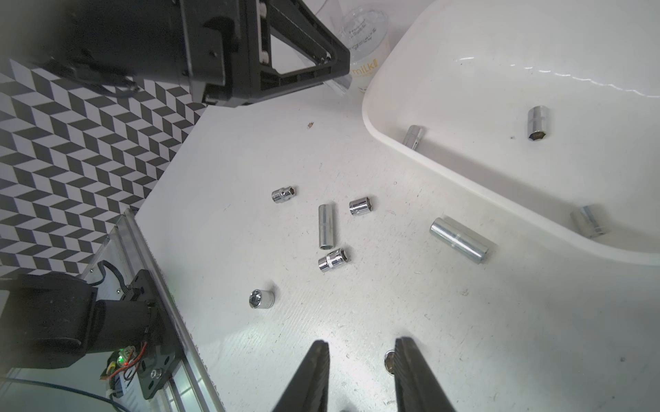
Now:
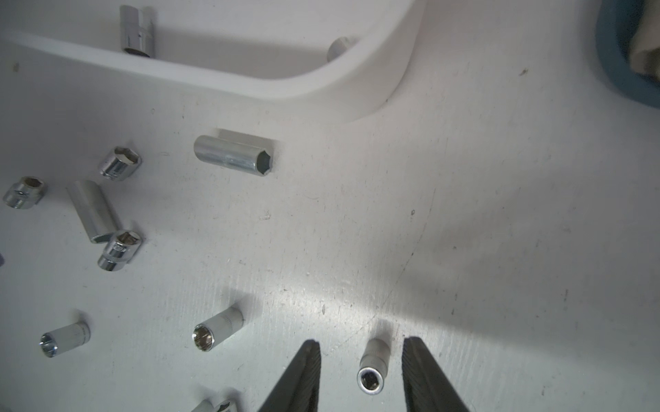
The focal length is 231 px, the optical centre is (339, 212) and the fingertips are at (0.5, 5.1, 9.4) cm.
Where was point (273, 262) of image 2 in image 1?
[457, 331]
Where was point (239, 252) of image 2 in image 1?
[427, 307]
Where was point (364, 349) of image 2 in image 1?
out of view
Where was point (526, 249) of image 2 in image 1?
out of view
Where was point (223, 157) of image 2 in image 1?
[450, 239]
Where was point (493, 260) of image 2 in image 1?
out of view
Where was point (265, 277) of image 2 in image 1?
[445, 339]
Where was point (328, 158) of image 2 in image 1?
[541, 277]
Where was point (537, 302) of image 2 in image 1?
out of view
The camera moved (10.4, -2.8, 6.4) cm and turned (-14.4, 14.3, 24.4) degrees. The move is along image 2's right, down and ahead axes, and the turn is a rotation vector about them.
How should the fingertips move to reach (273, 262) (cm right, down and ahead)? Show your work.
Match in image 1: (457, 331)
Lens distortion: small
Without the rotation = (457, 331) rotated by (14.4, -14.3, -24.4) degrees = (408, 221)
Shift in x = 408 − 273 = 135 px
Pixels from centre = 408 − 339 = 69 px
Depth = (focal length × move right − pixels from centre × move ahead) ÷ shift = (231 × 10.4 − 69 × 6.4) ÷ 135 = (2402.4 − 441.6) ÷ 135 = 1960.8 ÷ 135 = 14.5 cm
Right of the camera ≈ -4.1 cm
Down from the camera ≈ 2.9 cm
From the fingertips = (right, down, depth) − fingertips = (-4.1, 2.9, 14.5) − (0.5, 5.1, 9.4) = (-4.6, -2.2, 5.1) cm
Between the fingers? no
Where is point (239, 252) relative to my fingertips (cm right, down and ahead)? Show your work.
Match in image 1: (427, 307)
Lens distortion: small
Without the rotation = (427, 307) rotated by (14.4, -14.3, -24.4) degrees = (380, 214)
Shift in x = 380 − 239 = 141 px
Pixels from centre = 380 − 339 = 41 px
Depth = (focal length × move right − pixels from centre × move ahead) ÷ shift = (231 × 10.4 − 41 × 6.4) ÷ 141 = (2402.4 − 262.4) ÷ 141 = 2140 ÷ 141 = 15.2 cm
Right of the camera = (x − centre x) × depth ÷ focal length = (239 − 339) × 15.2 ÷ 231 = -6.6 cm
Down from the camera = (y − centre y) × depth ÷ focal length = (252 − 212) × 15.2 ÷ 231 = 2.6 cm
From the fingertips = (right, down, depth) − fingertips = (-6.6, 2.6, 15.2) − (0.5, 5.1, 9.4) = (-7.1, -2.5, 5.8) cm
Between the fingers? no
